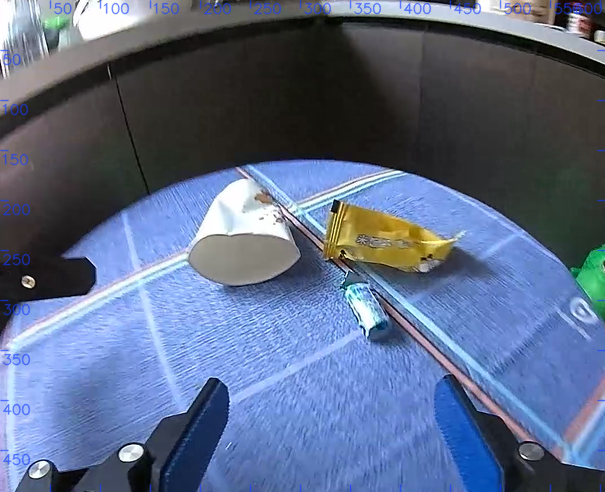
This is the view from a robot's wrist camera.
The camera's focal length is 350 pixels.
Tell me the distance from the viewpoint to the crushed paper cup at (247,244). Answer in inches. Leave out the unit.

10.1

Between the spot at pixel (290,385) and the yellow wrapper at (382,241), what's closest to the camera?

spot at pixel (290,385)

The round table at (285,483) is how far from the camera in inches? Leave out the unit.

5.9

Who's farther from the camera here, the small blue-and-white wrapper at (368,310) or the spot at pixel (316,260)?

spot at pixel (316,260)

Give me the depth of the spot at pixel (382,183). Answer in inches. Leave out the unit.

14.8

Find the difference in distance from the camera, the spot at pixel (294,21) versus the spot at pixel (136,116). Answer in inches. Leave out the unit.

10.7

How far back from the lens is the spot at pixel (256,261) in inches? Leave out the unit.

10.4

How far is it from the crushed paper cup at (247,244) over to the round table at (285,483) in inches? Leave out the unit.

6.5

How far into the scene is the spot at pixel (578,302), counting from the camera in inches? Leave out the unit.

8.5

